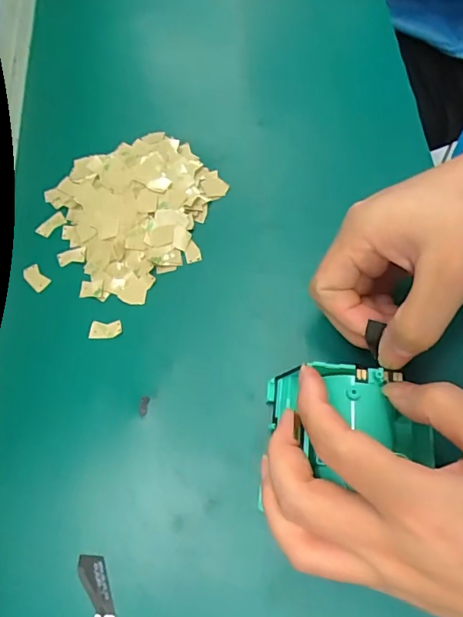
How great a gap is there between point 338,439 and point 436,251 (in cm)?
9.3

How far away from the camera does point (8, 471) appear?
10.77 inches

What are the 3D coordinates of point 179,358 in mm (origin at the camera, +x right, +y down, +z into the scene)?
(-32, 31, 290)

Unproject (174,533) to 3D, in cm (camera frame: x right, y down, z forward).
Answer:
(-3.0, 11.9, 25.0)

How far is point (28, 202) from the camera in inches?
13.46

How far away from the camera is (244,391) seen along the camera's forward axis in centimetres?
28.0

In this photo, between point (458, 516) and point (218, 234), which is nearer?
point (458, 516)

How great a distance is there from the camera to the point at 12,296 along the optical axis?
1.026 ft

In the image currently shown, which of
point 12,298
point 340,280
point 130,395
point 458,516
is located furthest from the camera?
point 12,298

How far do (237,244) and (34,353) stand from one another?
5.93 inches

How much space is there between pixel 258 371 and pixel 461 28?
481 mm

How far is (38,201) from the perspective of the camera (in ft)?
1.118

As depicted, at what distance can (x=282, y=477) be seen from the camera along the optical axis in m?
0.208

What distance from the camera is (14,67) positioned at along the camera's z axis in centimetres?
38.9

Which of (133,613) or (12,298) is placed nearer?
(133,613)

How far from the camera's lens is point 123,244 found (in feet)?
1.034

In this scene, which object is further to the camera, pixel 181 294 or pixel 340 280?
pixel 181 294

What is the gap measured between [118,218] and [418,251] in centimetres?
19.6

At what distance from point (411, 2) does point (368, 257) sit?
0.439 m

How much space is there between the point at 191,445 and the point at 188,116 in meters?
0.431

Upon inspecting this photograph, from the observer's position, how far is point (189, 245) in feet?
1.043

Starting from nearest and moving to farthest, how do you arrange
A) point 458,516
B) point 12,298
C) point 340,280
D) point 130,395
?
point 458,516
point 340,280
point 130,395
point 12,298

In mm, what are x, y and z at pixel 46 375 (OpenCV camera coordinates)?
(-114, 41, 292)
